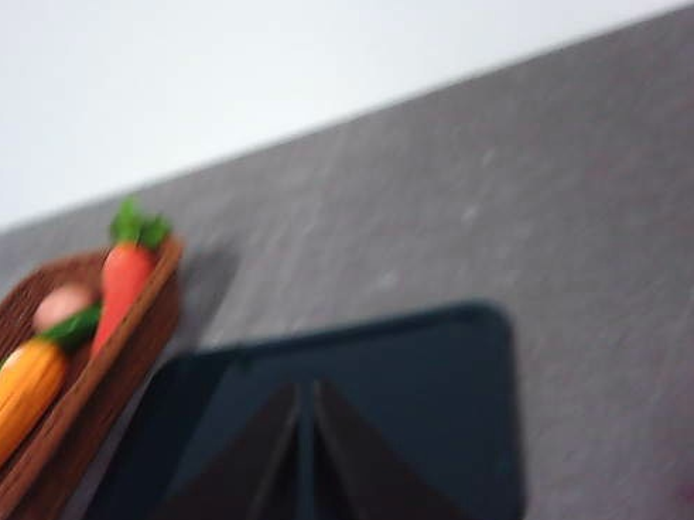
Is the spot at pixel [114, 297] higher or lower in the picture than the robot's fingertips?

higher

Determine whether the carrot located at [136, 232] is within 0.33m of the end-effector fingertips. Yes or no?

no

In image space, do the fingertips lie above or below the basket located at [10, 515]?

above

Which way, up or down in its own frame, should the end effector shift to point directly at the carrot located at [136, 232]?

down

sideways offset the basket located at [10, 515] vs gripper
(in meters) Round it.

0.17m to the left

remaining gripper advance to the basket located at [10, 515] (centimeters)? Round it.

18cm

